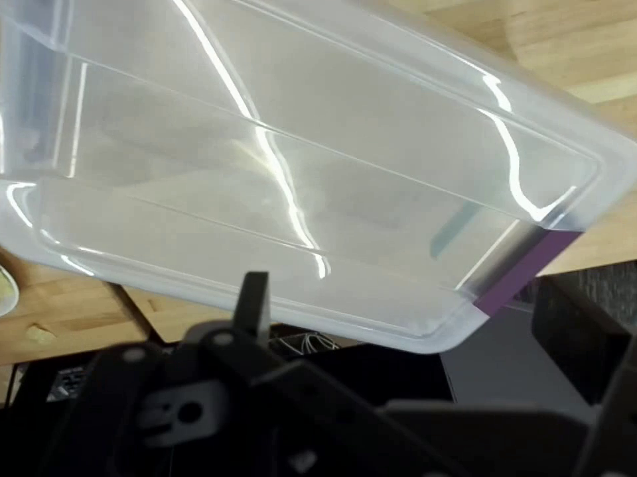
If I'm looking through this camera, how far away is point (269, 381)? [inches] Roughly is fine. It's 4 in away.
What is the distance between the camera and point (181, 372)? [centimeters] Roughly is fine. Maybe 11 cm.
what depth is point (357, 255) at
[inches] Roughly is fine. Depth: 15 in.
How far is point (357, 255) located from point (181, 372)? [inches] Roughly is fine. Estimated: 11 in.
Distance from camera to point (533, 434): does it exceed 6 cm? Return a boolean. true
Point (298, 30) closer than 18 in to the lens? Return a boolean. true
